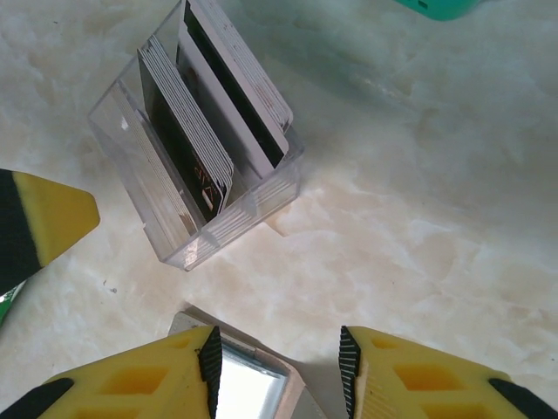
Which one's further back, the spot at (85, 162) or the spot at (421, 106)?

My answer is the spot at (85, 162).

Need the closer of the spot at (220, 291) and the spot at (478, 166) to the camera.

The closer one is the spot at (478, 166).

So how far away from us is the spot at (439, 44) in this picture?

It's roughly 193 mm from the lens.

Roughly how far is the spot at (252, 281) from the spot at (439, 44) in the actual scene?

It's about 179 mm.

